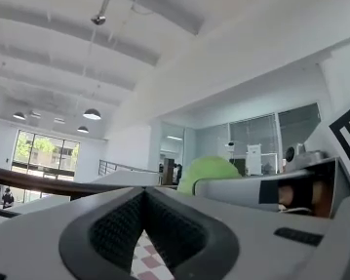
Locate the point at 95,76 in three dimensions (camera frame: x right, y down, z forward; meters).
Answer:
(-2.553, -2.065, 4.052)

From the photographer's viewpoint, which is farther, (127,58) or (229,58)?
(127,58)

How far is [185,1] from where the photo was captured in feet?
6.29

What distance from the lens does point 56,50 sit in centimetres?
278.7

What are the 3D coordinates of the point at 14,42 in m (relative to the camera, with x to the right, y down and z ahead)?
(-4.454, -2.662, 2.014)

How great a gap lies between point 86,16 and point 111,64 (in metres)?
1.69

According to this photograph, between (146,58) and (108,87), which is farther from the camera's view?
(108,87)

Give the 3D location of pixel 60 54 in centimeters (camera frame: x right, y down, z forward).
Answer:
(-326.6, -247.0, 299.5)

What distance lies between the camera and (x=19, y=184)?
18.77 inches

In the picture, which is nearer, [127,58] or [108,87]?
[127,58]

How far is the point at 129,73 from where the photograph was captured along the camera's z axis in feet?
13.84

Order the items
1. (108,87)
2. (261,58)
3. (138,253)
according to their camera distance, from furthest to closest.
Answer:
(108,87) > (261,58) > (138,253)

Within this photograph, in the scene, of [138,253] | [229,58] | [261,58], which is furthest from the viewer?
[229,58]

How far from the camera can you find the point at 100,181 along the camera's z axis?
2138 mm

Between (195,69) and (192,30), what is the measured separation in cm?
84.2

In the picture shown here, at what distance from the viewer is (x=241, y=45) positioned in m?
1.80

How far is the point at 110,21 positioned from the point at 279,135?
4522 mm

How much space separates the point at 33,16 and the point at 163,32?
3.13m

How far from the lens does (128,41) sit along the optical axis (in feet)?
9.69

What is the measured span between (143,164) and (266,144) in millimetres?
3111

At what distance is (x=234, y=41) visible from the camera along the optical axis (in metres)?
1.89

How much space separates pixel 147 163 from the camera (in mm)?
3820

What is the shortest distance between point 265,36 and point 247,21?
448 millimetres
